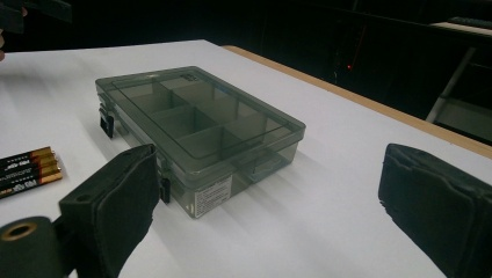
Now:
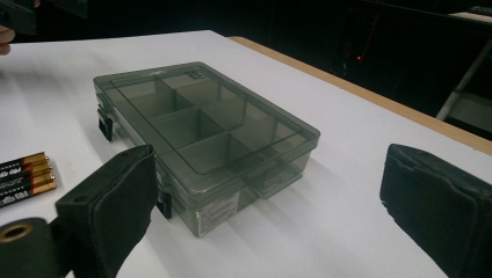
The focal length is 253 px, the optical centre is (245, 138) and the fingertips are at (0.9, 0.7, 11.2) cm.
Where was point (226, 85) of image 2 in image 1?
[219, 86]
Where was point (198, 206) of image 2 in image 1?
[194, 186]
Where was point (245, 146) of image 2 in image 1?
[236, 136]
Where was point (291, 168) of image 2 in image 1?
[279, 156]
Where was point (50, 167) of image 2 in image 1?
[56, 159]
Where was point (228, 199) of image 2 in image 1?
[221, 183]
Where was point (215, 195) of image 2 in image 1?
[209, 176]
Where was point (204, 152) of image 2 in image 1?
[200, 141]
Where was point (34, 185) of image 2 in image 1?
[42, 175]
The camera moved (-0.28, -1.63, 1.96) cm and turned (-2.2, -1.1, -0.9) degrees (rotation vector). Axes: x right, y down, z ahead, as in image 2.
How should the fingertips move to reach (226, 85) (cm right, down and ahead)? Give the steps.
Same point in image 1: (219, 86)
Lens distortion: small
Without the rotation = (219, 86) rotated by (2.2, 1.1, 0.9) degrees = (225, 76)
Parallax in y = 76 - 85 = -9 px, too small to triangulate
Depth by eye ~ 30.6 cm
Right of the camera = (x - centre x) * depth / focal length = (226 - 245) * 30.6 / 253 = -2.3 cm
Down from the camera = (y - centre y) * depth / focal length = (85 - 138) * 30.6 / 253 = -6.4 cm
From the fingertips = (right, down, depth) - fingertips = (-2.3, -6.4, 30.6) - (0.9, 0.7, 11.2) = (-3.2, -7.1, 19.4) cm
Would closing now pinch that exact spot? no
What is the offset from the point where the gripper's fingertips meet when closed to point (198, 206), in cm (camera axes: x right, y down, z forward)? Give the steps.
Same point in image 1: (194, 186)
Lens distortion: small
Without the rotation = (194, 186) rotated by (2.2, 1.1, 0.9) degrees = (199, 175)
Parallax in y = 175 - 206 = -31 px
Pixels from centre = 175 - 138 = 37 px
Depth = (focal length * move down - pixels from centre * move ahead) / parallax = (253 * (-1.63) - 37 * 1.96) / (-31) = (-412.39 - 72.52) / (-31) = -484.91 / (-31) = 15.6 cm
Right of the camera = (x - centre x) * depth / focal length = (198 - 245) * 15.6 / 253 = -2.9 cm
Down from the camera = (y - centre y) * depth / focal length = (206 - 138) * 15.6 / 253 = 4.2 cm
From the fingertips = (right, down, depth) - fingertips = (-2.9, 4.2, 15.6) - (0.9, 0.7, 11.2) = (-3.8, 3.5, 4.4) cm
Would closing now pinch that exact spot? no
